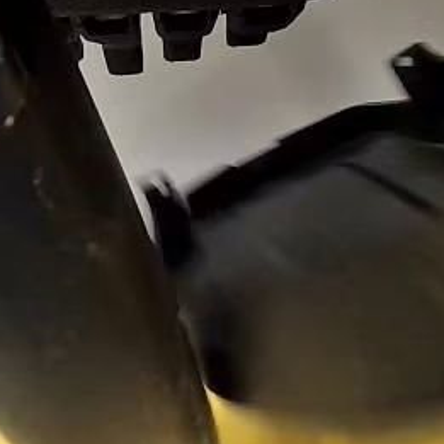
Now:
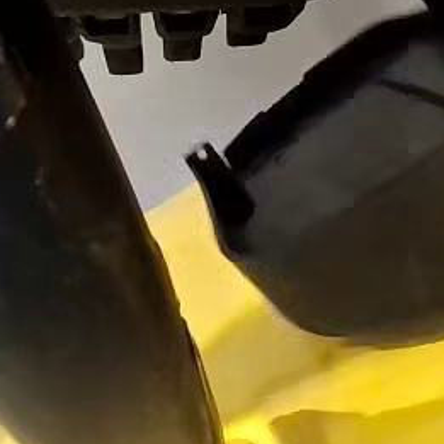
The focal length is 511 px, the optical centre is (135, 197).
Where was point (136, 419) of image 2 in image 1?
on the gripper
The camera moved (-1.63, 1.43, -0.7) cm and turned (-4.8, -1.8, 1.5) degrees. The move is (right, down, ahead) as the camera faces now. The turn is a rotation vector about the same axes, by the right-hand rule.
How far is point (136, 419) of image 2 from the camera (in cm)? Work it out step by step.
Match in image 1: it moves with the camera, so can't triangulate
Depth ≈ 7.5 cm
